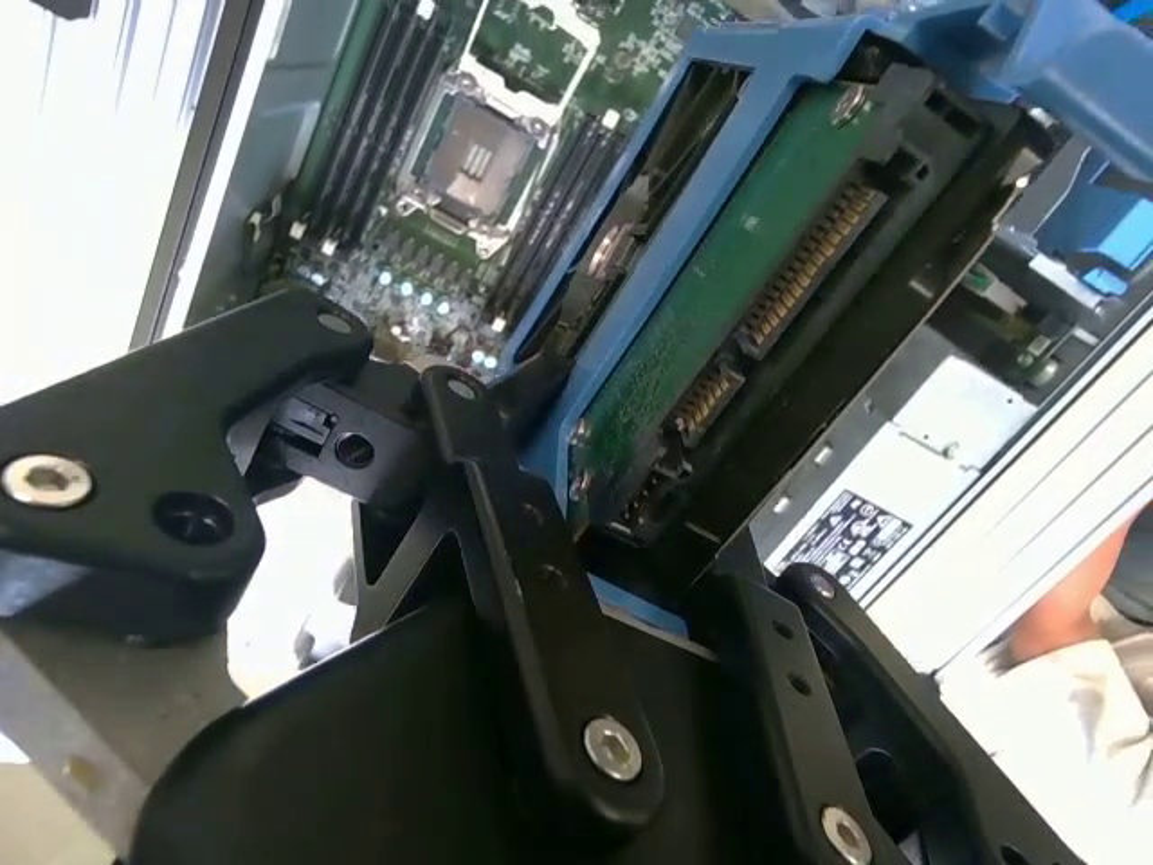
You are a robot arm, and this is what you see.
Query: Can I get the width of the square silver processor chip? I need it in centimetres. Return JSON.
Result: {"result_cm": 5.1}
